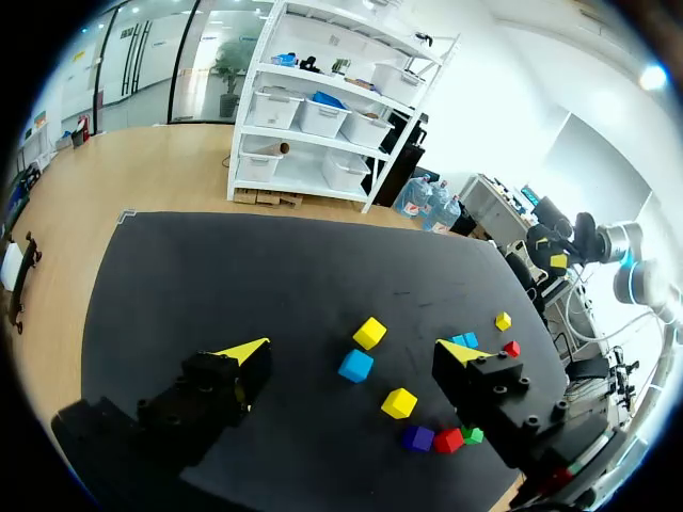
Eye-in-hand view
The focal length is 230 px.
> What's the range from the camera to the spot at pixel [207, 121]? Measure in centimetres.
217.7 cm from the camera.
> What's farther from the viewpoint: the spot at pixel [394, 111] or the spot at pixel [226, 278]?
The spot at pixel [394, 111] is further away.
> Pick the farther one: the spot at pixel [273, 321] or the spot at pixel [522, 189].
The spot at pixel [522, 189], I'd say.
